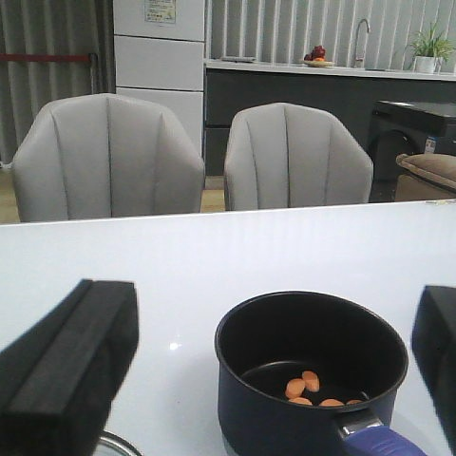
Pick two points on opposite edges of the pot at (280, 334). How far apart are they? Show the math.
Real size ~ 15.6 cm
Edges: (220, 375), (405, 372)
Size in the image = sqrt((405 - 220)**2 + (375 - 372)**2) = 185 px
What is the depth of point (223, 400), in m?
0.409
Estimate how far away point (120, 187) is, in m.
1.307
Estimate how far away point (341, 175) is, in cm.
147.7
